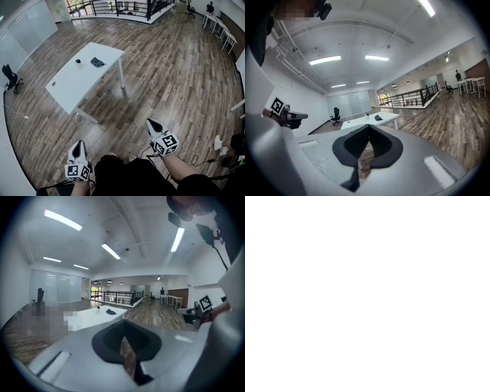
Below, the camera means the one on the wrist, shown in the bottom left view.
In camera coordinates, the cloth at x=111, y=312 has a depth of 3 feet.
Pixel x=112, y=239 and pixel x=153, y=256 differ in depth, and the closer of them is pixel x=112, y=239.
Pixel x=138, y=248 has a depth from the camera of 8 feet.
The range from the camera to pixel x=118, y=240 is 7 feet.
